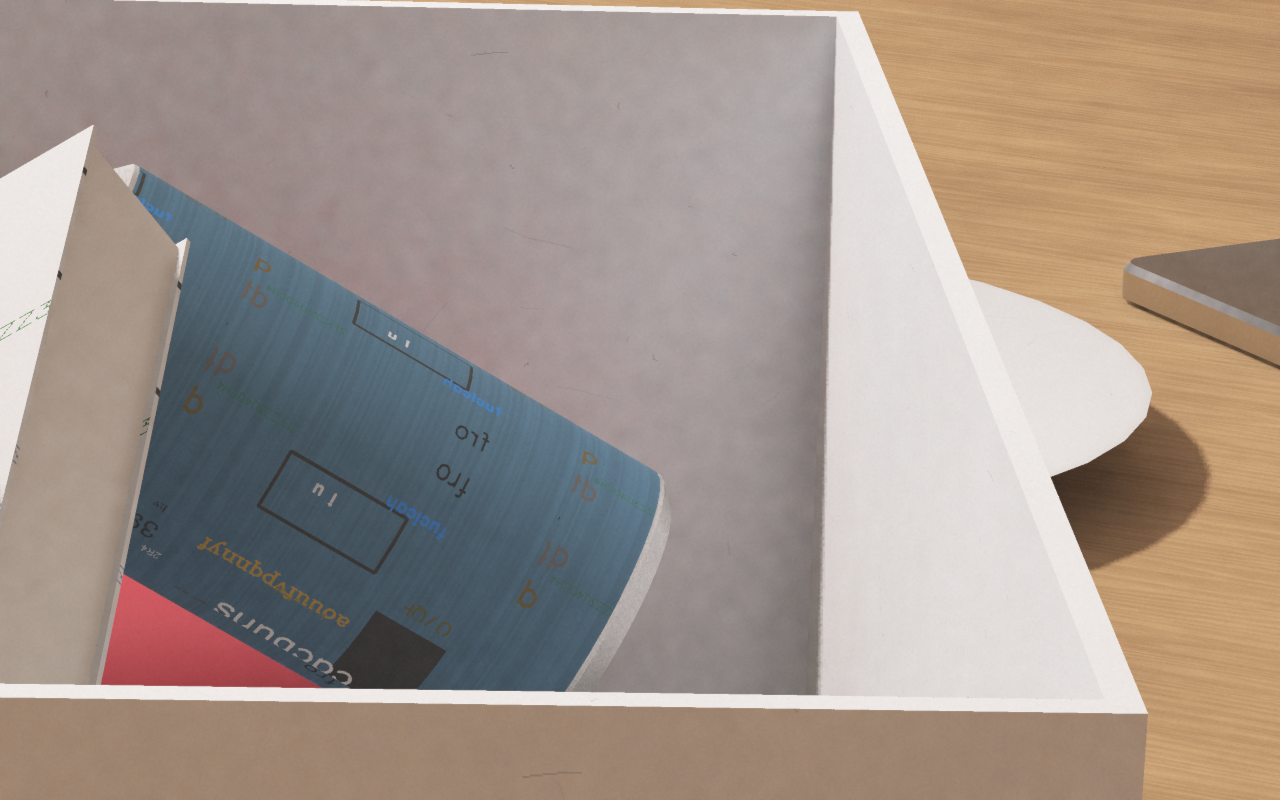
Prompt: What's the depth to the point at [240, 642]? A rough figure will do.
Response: ~0.95 meters

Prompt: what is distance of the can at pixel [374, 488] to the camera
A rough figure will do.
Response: ~0.88 meters

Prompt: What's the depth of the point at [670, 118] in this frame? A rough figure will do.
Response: ~1.00 meters

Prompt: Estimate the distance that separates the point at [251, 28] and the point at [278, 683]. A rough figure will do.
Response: ~0.14 meters

